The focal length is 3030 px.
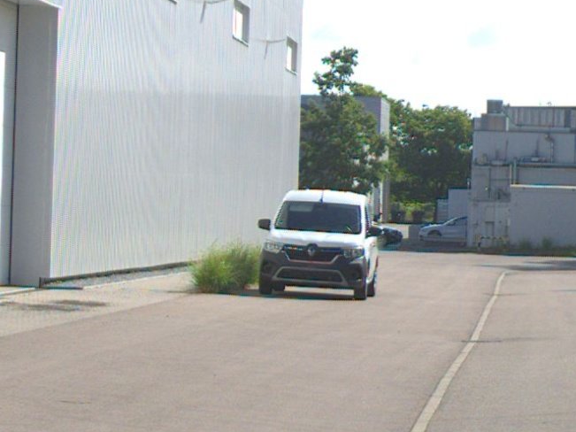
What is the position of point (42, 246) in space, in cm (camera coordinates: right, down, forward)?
(-386, 48, 4781)

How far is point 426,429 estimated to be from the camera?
71.4ft

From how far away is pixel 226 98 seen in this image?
67646 millimetres

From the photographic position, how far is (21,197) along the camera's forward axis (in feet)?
151

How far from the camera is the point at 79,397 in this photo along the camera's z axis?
22.9 m

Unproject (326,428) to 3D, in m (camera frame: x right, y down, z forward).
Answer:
(0.28, 1.48, 21.32)

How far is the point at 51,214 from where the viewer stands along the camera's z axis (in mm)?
47840

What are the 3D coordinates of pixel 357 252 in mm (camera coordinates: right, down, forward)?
(1144, 598, 50148)

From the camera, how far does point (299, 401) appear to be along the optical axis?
76.9ft

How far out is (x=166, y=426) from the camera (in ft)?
67.5

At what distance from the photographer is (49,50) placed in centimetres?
4783

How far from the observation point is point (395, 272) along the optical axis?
167ft
